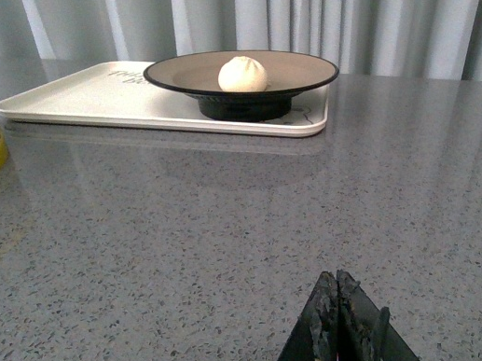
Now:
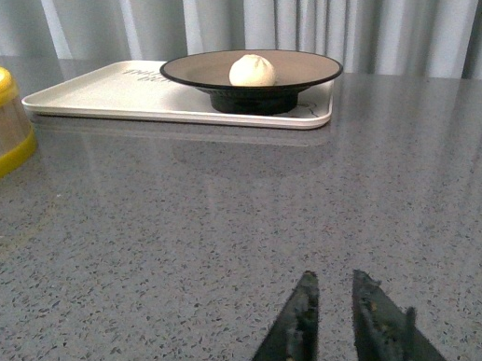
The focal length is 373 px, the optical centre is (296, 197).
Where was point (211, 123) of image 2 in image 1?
[198, 131]
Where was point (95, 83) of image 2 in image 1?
[78, 86]
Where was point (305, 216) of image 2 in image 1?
[298, 240]
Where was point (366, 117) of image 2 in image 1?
[364, 122]
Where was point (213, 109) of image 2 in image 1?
[201, 115]
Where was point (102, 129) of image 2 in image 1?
[81, 137]
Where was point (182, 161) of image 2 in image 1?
[165, 174]
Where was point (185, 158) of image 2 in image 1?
[169, 170]
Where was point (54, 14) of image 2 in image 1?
[35, 12]
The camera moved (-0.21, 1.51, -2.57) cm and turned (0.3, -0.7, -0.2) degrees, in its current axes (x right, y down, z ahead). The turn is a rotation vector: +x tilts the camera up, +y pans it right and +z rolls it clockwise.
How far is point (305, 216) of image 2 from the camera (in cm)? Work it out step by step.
Same point in image 1: (298, 240)
Lens distortion: small
Corrected for the turn = (298, 240) rotated by (-0.3, 0.7, 0.2) degrees = (302, 242)
Shift in y = 242 - 216 = 26 px
Pixels from centre = 242 - 197 = 45 px
Depth = (focal length × move down - pixels from centre × move ahead) / shift = (373 × 1.51 - 45 × (-2.57)) / 26 = (563.23 - (-115.65)) / 26 = 678.88 / 26 = 26.1 cm
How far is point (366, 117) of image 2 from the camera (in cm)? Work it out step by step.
Same point in image 1: (364, 122)
Lens distortion: small
Corrected for the turn = (364, 122) rotated by (-0.3, 0.7, 0.2) degrees = (369, 124)
Shift in y = 124 - 117 = 7 px, too small to triangulate
Depth ≈ 46.4 cm
